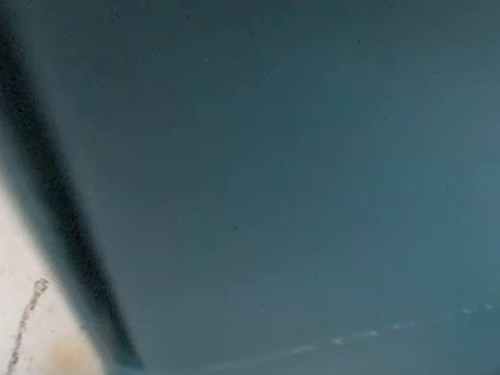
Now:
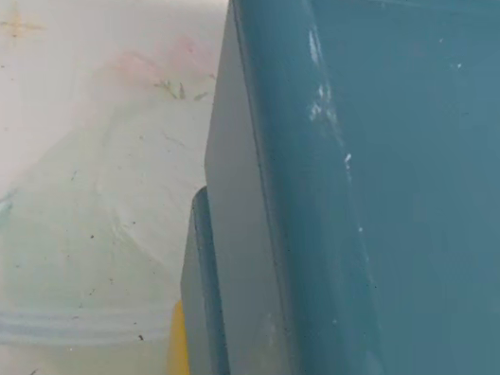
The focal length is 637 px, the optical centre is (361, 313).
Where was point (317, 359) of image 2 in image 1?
moved
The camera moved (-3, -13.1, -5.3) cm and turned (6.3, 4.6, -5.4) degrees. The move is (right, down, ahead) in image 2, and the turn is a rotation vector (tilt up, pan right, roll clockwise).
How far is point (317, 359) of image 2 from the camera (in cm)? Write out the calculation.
In image 1: it moved, so can't triangulate
Depth by eye ≈ 9.7 cm
